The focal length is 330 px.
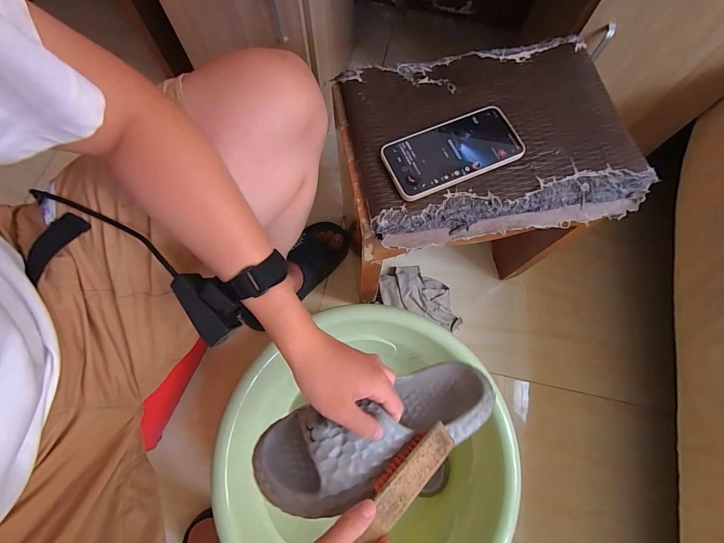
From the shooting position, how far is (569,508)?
0.654 meters

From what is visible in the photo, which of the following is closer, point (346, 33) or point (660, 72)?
point (660, 72)

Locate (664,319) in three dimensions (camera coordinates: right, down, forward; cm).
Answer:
(72.5, 11.5, 79.8)

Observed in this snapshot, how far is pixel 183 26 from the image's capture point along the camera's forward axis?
2.295ft

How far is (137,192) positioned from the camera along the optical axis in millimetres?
275

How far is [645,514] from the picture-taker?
2.150 ft

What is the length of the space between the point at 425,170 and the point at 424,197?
3.3cm

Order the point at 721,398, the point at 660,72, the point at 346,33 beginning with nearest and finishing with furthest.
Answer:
the point at 721,398 < the point at 660,72 < the point at 346,33

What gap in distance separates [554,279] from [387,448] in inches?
26.24

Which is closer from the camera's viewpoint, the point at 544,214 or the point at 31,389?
the point at 31,389

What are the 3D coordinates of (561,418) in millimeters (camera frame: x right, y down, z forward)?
(428, 316, 716)

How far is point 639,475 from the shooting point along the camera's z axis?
0.680m

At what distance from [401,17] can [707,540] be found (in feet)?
4.872

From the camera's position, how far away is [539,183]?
40.7cm

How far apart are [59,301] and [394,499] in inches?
15.13

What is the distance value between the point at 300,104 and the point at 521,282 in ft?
2.241

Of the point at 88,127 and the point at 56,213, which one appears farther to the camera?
the point at 56,213

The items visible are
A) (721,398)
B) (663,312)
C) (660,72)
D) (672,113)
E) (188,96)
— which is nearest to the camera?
(188,96)

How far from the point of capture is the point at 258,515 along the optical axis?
51.9cm

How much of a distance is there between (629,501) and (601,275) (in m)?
0.476

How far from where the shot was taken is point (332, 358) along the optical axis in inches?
12.47

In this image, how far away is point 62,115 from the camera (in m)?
0.181

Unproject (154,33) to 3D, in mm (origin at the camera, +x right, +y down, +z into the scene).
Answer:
(-487, -558, 783)
